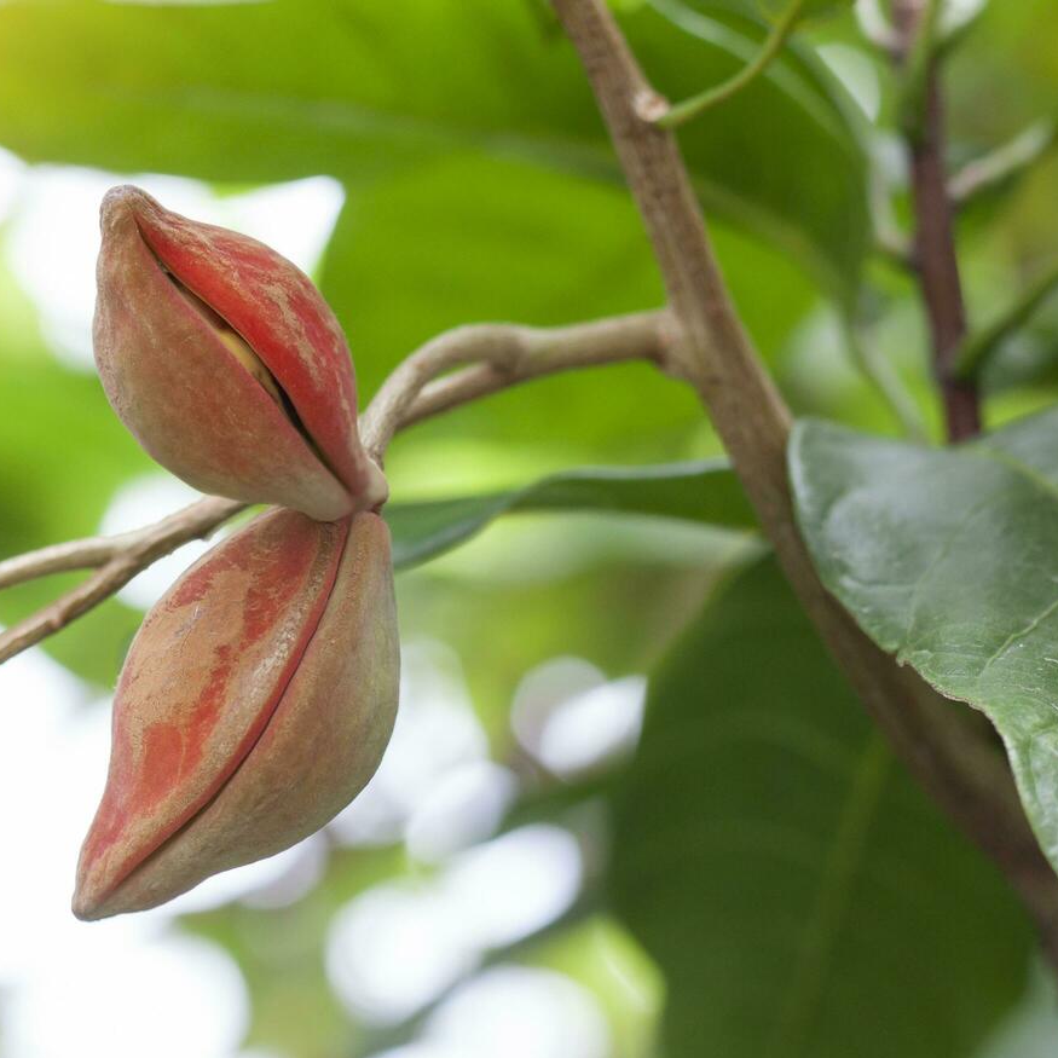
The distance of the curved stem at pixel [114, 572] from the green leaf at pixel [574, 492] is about 11.9 cm.
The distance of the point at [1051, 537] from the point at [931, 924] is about 16.1 cm.
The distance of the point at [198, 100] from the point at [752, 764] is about 17.8 cm.
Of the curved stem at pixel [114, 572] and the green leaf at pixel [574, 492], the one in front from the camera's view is the curved stem.
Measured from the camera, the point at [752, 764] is 50.5 cm away.
